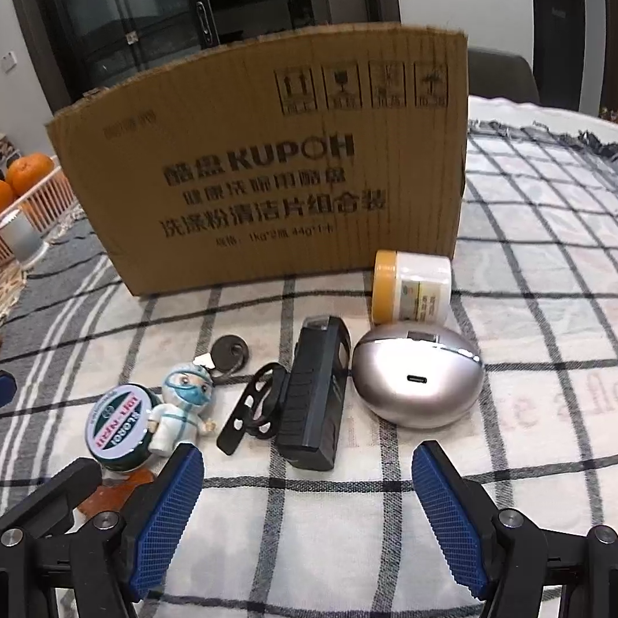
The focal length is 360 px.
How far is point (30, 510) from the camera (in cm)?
8.5
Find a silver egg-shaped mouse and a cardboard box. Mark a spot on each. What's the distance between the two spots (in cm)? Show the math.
Silver egg-shaped mouse: at (418, 374), depth ~ 14.6 cm
Cardboard box: at (312, 150), depth ~ 15.8 cm
Gap in the image plane ~ 11.9 cm
Depth gap = 15.8 - 14.6 = 1.2 cm
Straight-line distance = sqrt(gap in the image plane**2 + depth gap**2) = sqrt(11.9**2 + 1.2**2) = 12.0 cm
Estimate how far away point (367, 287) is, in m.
0.219
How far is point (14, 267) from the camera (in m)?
0.366
